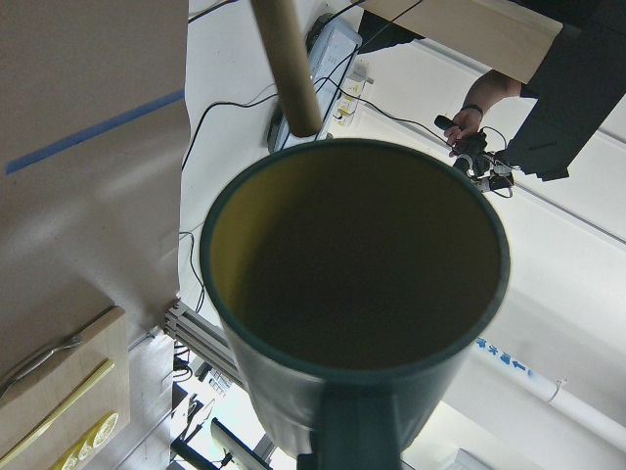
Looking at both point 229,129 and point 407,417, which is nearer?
point 407,417

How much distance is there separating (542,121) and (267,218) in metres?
0.92

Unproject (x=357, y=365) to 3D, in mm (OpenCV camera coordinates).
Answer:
(17, 49, 175)

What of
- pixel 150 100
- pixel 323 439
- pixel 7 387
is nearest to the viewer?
pixel 323 439

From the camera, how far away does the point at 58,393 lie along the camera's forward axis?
0.55m

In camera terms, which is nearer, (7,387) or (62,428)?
(7,387)

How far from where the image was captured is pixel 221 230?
4.73 inches

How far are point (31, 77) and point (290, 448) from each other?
1.060 feet

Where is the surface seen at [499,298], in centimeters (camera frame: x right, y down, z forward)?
(4.3, 1.4, 10.6)

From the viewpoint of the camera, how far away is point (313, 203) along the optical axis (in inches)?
5.59

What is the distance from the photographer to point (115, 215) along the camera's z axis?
0.49 metres

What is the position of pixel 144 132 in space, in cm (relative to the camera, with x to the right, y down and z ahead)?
(-17.0, -10.6, 45.8)

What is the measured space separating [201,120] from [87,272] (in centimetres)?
31.9

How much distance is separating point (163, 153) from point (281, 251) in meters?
0.40

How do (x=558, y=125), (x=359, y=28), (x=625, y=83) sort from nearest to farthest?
1. (x=625, y=83)
2. (x=558, y=125)
3. (x=359, y=28)

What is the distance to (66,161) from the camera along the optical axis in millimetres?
391

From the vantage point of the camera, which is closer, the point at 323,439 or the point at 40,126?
the point at 323,439

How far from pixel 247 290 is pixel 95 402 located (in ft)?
2.03

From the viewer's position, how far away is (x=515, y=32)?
828 mm

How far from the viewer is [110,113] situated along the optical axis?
40.5 cm

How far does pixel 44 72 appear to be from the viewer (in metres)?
0.33

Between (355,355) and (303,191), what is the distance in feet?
0.24

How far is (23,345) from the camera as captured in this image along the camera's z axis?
1.550ft
